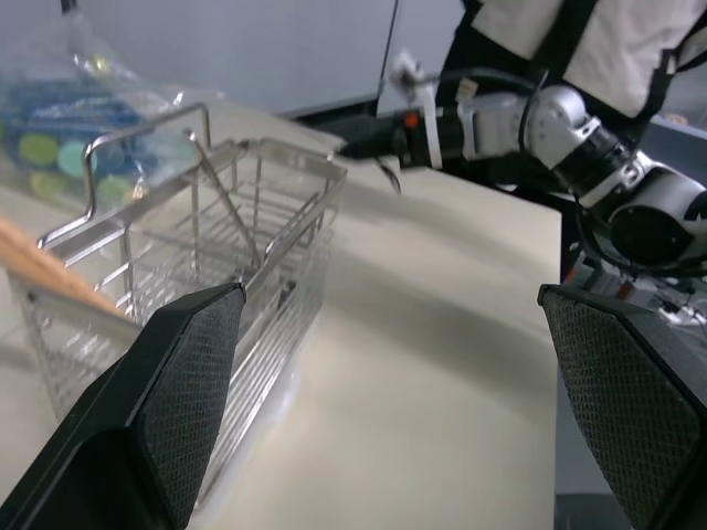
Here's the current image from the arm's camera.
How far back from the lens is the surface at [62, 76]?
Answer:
about 51.2 centimeters
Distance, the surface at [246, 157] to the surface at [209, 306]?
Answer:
about 25.2 centimeters
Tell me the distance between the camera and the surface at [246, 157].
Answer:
about 31.3 centimeters
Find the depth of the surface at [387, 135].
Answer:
about 42.1 centimeters
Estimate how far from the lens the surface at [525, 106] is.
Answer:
about 37.3 centimeters
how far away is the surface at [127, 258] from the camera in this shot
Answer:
about 22.8 centimeters
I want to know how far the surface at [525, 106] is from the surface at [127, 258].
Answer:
about 33.2 centimeters
